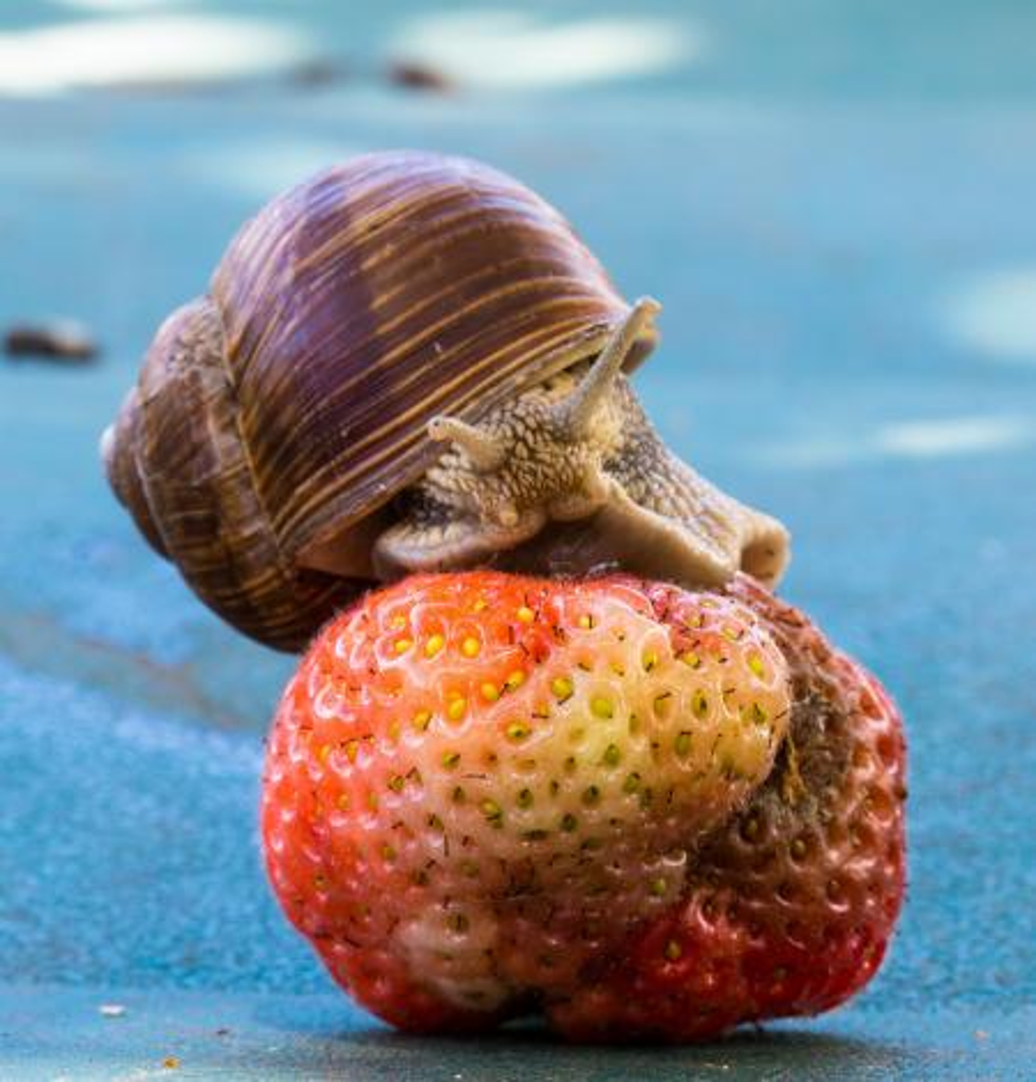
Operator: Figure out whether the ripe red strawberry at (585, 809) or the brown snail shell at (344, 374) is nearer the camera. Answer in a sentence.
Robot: The brown snail shell at (344, 374) and the ripe red strawberry at (585, 809) differ in depth, and the closer of them is the ripe red strawberry.
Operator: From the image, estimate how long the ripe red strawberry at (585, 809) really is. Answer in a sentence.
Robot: The span of the ripe red strawberry at (585, 809) along its longest direction is 4.1 cm.
